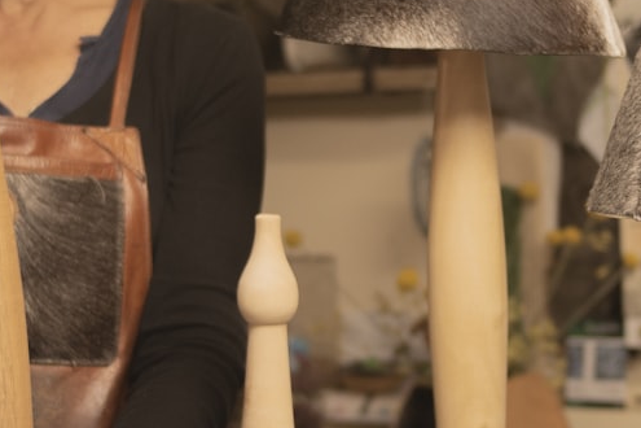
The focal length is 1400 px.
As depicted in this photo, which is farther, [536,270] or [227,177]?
[536,270]

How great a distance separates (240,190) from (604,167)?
1.37 ft

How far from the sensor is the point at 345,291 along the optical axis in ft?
8.47

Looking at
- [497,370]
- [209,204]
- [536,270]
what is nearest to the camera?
[497,370]

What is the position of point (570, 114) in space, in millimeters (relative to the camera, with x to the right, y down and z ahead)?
(419, -166, 2338)

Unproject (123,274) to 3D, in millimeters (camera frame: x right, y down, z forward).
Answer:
(-170, 52, 1217)

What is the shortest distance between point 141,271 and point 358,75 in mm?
1337

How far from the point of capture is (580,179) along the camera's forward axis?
2.34m

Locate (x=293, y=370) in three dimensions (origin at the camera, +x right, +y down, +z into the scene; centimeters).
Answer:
(-5, 28, 249)

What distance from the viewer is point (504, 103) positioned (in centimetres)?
239

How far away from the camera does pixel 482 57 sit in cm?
108

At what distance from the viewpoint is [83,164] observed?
48.4 inches

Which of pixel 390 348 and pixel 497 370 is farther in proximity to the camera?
pixel 390 348

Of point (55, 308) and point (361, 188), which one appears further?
point (361, 188)

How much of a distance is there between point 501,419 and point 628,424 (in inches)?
50.4

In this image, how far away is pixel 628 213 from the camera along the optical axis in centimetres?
90

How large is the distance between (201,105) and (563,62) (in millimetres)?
1185

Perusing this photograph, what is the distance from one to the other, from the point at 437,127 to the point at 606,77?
1.31 m

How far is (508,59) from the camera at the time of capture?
2.40 metres

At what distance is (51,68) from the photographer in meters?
1.30

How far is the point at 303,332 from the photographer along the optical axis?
2.60 meters

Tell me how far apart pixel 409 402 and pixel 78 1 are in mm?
1196

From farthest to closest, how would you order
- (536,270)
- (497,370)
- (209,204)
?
(536,270)
(209,204)
(497,370)
